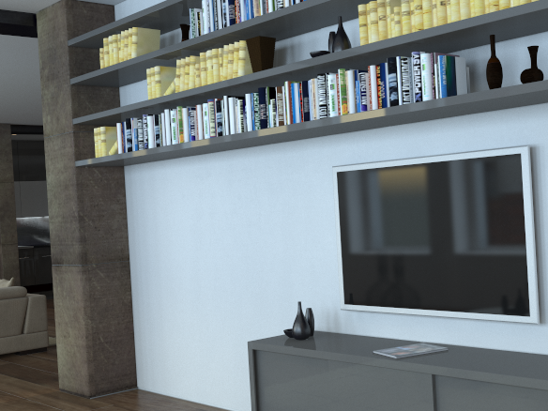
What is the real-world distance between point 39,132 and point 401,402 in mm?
12074

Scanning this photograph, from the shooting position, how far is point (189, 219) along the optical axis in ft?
19.5

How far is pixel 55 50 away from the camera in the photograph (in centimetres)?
653

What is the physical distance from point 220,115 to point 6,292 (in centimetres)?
457

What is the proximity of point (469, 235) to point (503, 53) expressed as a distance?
868mm

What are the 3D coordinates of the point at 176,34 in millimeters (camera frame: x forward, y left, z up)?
(5954, 679, 1206)

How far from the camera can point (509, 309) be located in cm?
377

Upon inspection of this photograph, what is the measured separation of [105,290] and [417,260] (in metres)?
3.05

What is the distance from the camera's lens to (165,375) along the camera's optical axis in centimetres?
628

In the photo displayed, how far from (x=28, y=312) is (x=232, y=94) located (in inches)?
182

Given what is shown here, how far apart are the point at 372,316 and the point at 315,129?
109 centimetres

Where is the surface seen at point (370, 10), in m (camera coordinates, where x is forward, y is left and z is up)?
(4.03, -0.47, 0.95)

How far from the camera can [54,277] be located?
6718mm

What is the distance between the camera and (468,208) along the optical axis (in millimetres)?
3934

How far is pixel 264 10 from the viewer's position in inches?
182

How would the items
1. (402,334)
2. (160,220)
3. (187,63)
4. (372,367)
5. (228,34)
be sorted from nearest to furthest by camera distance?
(372,367), (402,334), (228,34), (187,63), (160,220)

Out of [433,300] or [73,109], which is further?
[73,109]

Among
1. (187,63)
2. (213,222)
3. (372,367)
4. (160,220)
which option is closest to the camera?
(372,367)

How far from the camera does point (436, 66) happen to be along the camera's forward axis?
145 inches

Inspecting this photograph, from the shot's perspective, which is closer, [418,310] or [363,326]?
[418,310]

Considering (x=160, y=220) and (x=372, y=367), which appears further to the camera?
(x=160, y=220)

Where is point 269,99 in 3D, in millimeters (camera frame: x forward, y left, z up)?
(4654, 21, 587)

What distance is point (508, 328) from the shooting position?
152 inches
